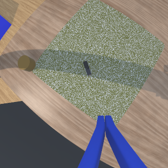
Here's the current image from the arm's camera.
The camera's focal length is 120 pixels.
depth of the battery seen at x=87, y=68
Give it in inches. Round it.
16 inches
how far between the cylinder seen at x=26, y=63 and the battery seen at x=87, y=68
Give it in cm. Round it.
21 centimeters
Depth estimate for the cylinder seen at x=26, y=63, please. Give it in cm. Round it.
40 centimeters
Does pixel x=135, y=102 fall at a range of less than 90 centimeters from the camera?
yes
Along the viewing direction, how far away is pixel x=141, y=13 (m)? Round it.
0.42 meters
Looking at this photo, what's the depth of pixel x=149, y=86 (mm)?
413 millimeters
